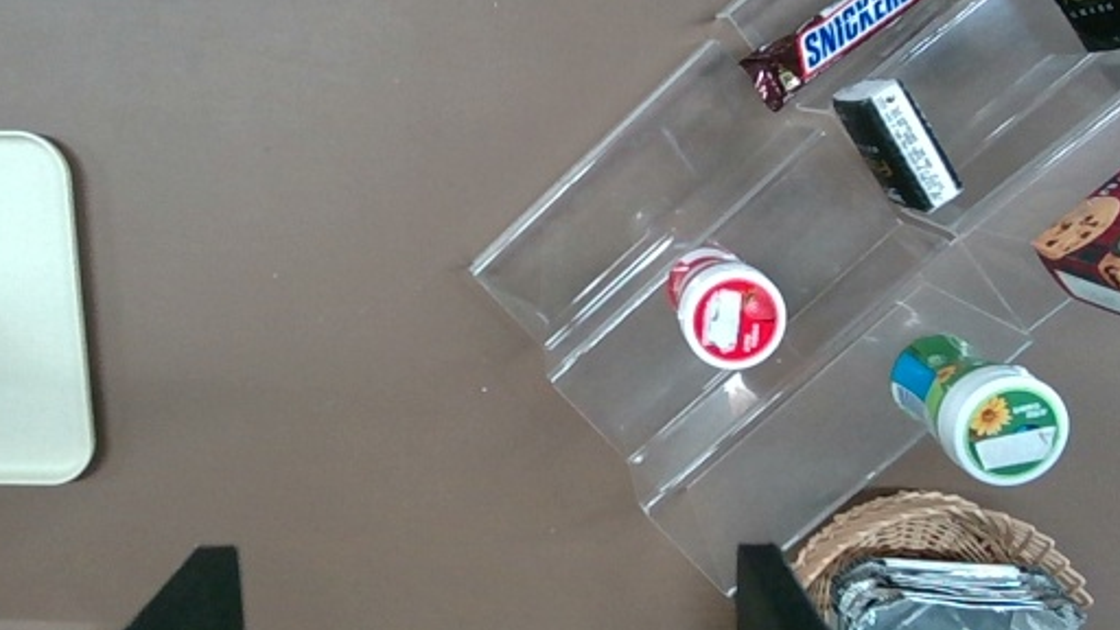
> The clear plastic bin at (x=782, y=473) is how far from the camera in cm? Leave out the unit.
53.9
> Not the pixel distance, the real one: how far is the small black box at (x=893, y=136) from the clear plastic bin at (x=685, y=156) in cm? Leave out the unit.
18.2
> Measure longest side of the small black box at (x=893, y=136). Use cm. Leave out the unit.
7.3
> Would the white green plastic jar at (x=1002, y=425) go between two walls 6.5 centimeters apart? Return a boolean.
true
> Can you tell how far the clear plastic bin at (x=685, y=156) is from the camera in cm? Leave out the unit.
60.0
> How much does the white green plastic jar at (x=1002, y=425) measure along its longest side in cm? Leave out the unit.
8.4
